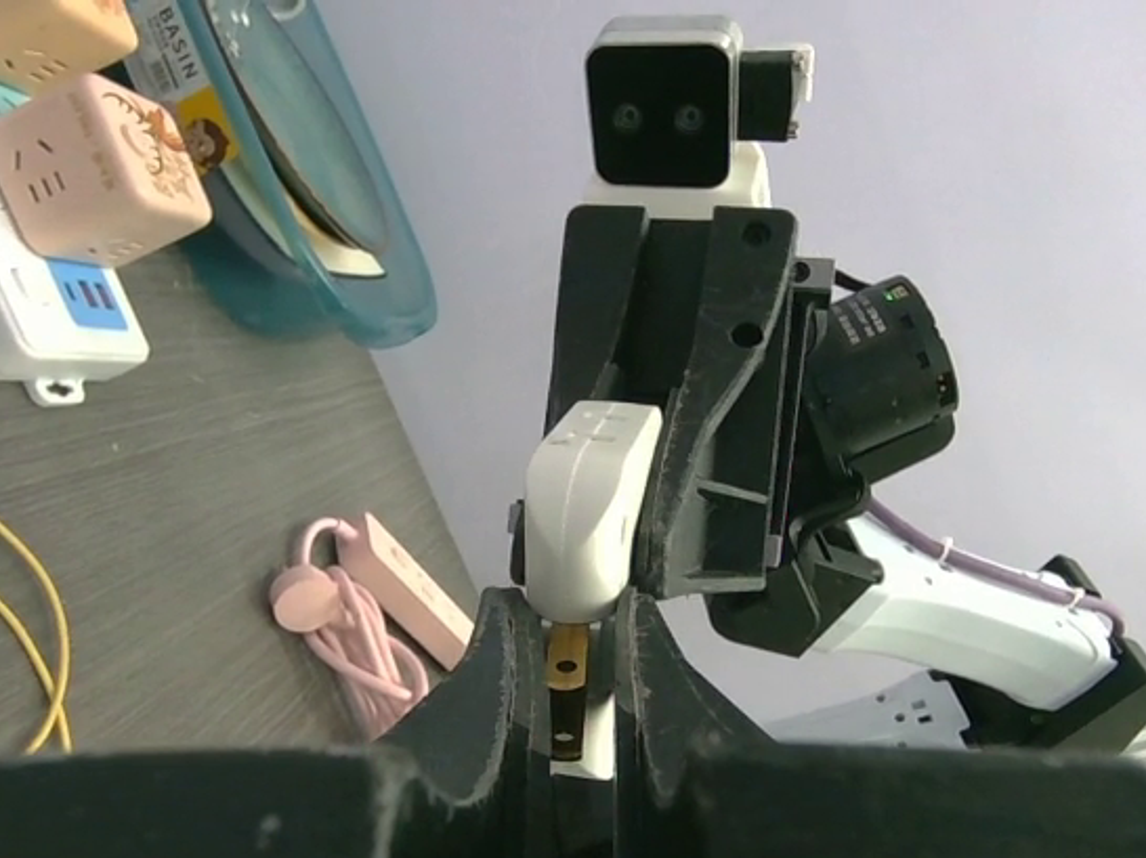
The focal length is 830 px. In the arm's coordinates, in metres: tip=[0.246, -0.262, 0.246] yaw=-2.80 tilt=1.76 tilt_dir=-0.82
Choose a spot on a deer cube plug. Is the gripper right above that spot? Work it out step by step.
Deer cube plug: at (89, 158)
Going straight down, the gripper lands at: (579, 608)
Offset right in the picture ~ -0.148 m
Offset up in the picture ~ 0.228 m
Picture right, in the arm's axes = (cos(yaw), sin(yaw)) = (cos(-2.80), sin(-2.80)) = (-0.942, -0.335)
Picture up, in the arm's axes = (-sin(yaw), cos(yaw)) = (0.335, -0.942)
Move = offset right * picture right + offset up * picture up = -0.148 * (-0.942, -0.335) + 0.228 * (0.335, -0.942) = (0.216, -0.165) m
Goal = tip + move = (0.246, -0.262) + (0.216, -0.165) = (0.462, -0.427) m
Distance to move = sqrt(0.216**2 + (-0.165)**2) = 0.272 m
Lined up (within 0.02 m)? 0.272 >= 0.02, so no
